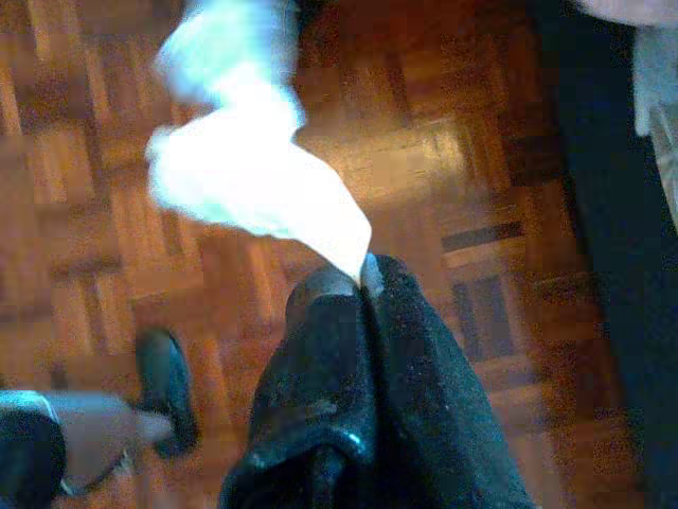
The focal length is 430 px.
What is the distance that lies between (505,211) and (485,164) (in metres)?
0.077

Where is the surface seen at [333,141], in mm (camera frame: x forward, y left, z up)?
(650, 7, 168)

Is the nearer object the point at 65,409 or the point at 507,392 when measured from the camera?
the point at 65,409

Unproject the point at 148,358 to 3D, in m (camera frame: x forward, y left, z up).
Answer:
(0.636, 0.280, -0.158)

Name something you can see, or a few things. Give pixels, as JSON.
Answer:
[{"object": "crumpled white tissue", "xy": [249, 159]}]

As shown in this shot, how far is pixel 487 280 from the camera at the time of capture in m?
0.652

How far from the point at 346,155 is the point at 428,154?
12.5cm

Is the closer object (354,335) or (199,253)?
(354,335)

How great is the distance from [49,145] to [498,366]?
769 mm

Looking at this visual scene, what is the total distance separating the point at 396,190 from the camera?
2.144 feet

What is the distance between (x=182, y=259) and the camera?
0.658 metres

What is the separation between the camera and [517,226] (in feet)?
2.128

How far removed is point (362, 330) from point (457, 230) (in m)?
0.614

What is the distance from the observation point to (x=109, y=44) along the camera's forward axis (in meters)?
0.653

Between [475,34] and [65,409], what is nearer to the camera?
[65,409]

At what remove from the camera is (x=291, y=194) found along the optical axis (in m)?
0.089

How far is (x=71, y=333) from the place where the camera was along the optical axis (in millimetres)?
665

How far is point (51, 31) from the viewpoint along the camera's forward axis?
65.4cm
